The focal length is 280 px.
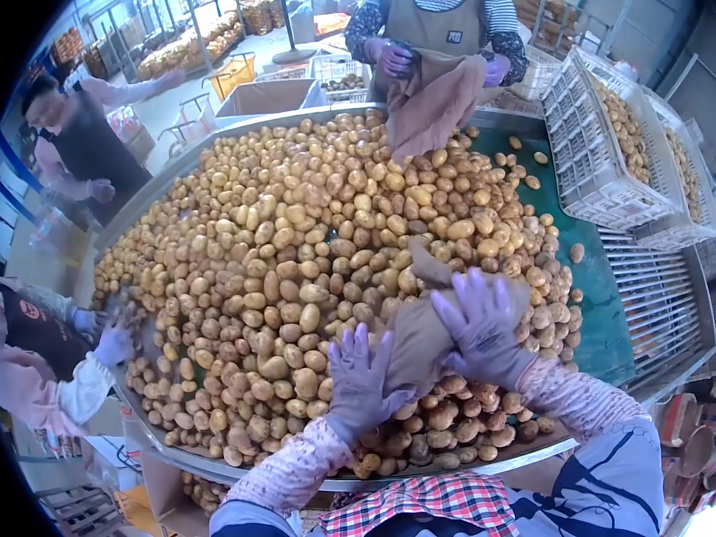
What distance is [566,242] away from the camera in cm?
60.4

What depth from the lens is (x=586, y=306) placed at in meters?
0.53

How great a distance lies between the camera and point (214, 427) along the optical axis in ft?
1.53

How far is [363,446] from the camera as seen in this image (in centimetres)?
42.4

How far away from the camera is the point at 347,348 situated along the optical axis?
1.338 ft

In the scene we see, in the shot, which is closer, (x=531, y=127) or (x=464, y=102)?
(x=464, y=102)

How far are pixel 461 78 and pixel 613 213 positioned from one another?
1.973 feet

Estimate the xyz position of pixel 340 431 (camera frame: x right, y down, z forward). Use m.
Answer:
(-0.030, 0.219, 0.325)

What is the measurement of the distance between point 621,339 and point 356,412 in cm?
73.1

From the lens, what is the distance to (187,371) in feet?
1.71

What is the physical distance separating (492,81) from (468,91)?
6.0 centimetres

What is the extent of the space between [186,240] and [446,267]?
0.68 meters

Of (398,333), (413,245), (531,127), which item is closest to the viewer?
(398,333)

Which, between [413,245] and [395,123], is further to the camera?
[395,123]

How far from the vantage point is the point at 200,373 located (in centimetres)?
53.7

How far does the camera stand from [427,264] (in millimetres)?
417

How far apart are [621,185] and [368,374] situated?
2.306 ft

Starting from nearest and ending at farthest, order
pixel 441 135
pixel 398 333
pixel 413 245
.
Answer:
pixel 398 333 → pixel 413 245 → pixel 441 135

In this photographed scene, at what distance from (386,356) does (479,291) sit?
16.1 cm

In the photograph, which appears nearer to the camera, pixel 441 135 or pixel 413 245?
pixel 413 245

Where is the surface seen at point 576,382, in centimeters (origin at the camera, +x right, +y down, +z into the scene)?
(27.7, 14.9, 24.8)

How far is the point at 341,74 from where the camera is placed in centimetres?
146.6

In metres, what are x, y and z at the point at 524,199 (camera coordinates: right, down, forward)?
(0.486, -0.211, 0.687)
